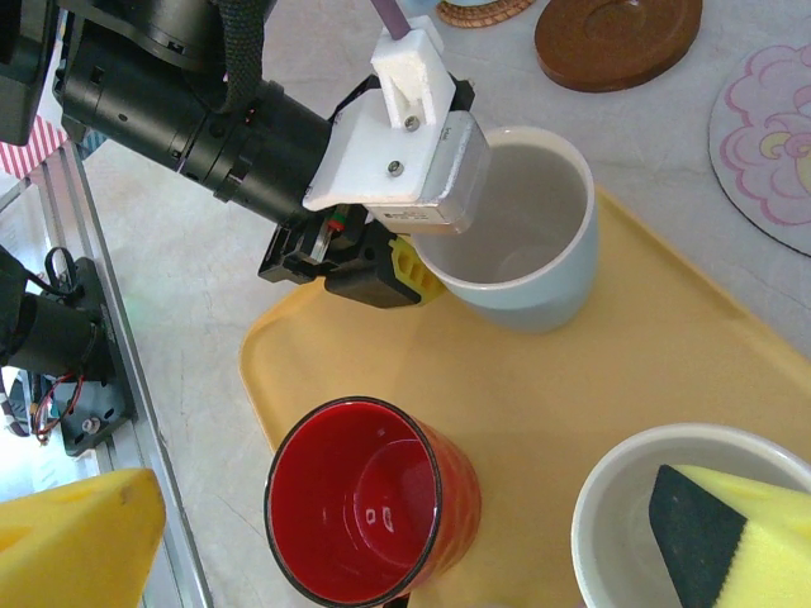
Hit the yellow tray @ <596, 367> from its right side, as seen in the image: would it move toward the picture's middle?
yes
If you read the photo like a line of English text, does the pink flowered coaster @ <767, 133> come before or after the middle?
after
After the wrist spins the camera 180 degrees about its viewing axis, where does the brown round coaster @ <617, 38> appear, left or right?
left
